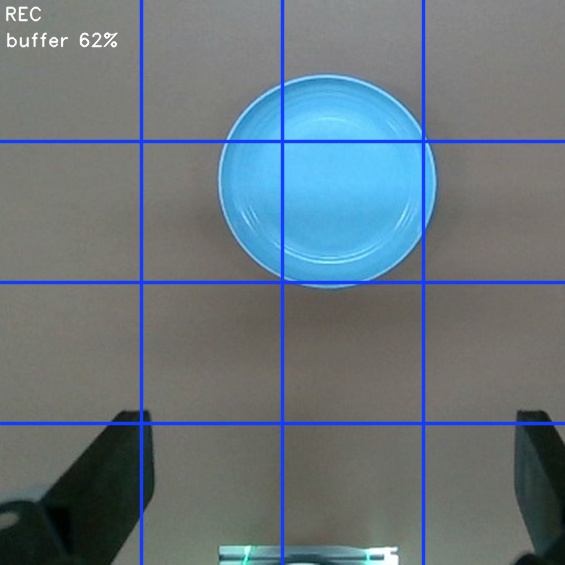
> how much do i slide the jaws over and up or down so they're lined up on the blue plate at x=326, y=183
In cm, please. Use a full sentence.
The alignment correction needed for the blue plate at x=326, y=183 in the gripper frame is 3.6 cm to the left and 3.3 cm up.
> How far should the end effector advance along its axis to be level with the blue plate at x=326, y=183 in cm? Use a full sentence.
Along where the gripper points, the separation between its tips and the blue plate at x=326, y=183 is 41.9 cm.
